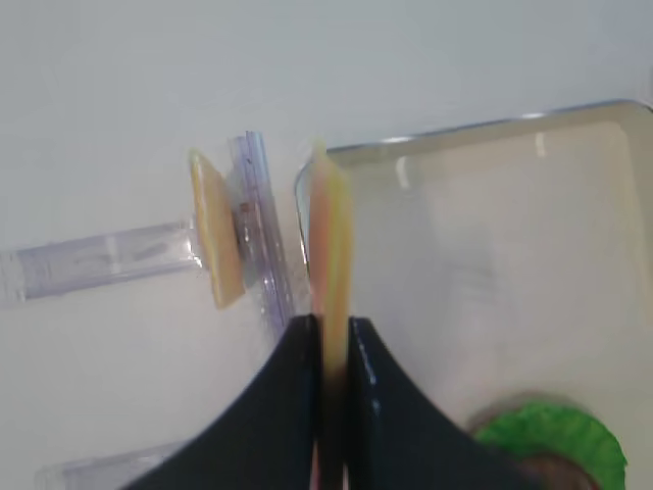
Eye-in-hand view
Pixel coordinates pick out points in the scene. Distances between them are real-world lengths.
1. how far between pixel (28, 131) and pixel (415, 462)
36.4 cm
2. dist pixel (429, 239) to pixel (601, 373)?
15.3 cm
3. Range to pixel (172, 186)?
34.6 cm
